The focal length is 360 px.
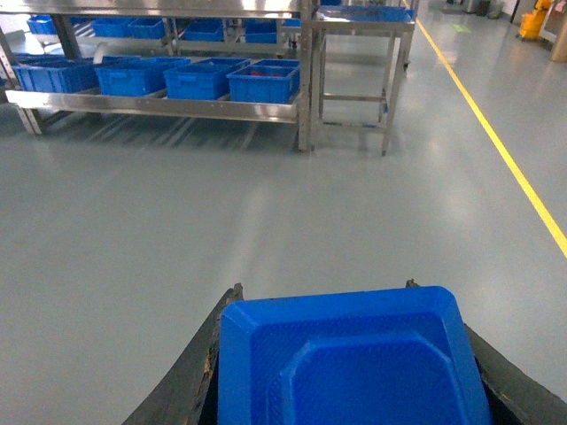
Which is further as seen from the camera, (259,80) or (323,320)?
(259,80)

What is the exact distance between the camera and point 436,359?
62mm

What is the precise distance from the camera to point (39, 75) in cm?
215.6

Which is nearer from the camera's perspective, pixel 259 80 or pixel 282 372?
pixel 282 372

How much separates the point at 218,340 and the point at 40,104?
279.5cm

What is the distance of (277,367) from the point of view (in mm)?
62

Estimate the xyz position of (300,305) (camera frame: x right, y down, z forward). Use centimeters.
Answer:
(0.2, 1.6, 6.7)

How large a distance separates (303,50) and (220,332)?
6.775ft

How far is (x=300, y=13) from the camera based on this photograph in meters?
1.841

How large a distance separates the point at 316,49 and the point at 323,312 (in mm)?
2158

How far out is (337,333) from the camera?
0.064 meters

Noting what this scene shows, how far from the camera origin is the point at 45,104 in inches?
88.29

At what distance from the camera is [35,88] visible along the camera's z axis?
2208mm

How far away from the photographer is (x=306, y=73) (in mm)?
2027

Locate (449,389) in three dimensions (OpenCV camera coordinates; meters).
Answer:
(0.026, 0.028, 0.060)

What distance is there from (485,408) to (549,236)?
6.522 ft
